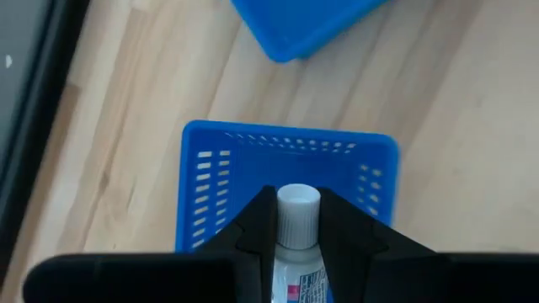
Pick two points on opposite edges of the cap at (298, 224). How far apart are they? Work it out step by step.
Real span ≈ 2.3 cm
Opposite edges: (298, 183), (298, 249)
Span in pixels = 249 - 183 = 66 px
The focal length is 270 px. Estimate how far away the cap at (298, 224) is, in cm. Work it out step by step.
Distance from the camera = focal length · real span / span in pixels = 270 · 2.3 / 66 = 9.4 cm
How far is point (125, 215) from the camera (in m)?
0.221
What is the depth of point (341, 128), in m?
0.185
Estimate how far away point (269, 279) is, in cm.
8.1
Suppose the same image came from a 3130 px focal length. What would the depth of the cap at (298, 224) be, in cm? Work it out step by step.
Distance from the camera = focal length · real span / span in pixels = 3130 · 2.3 / 66 = 109.1 cm
